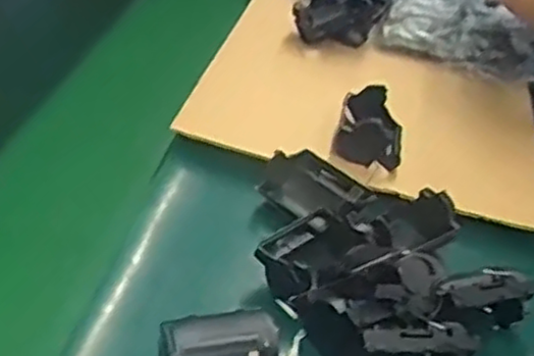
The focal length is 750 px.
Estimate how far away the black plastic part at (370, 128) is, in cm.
60.8
